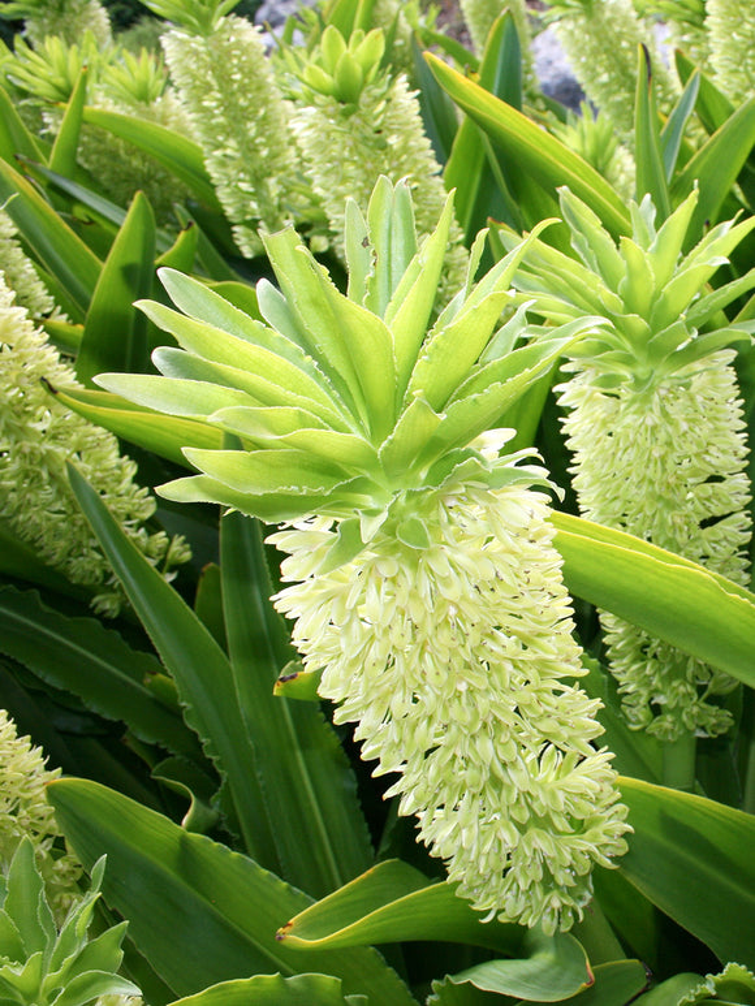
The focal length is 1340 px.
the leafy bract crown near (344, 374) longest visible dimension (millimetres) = 150
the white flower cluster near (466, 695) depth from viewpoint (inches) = 15.9
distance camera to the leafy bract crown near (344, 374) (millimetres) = 419
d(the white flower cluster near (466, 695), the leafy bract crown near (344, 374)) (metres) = 0.106
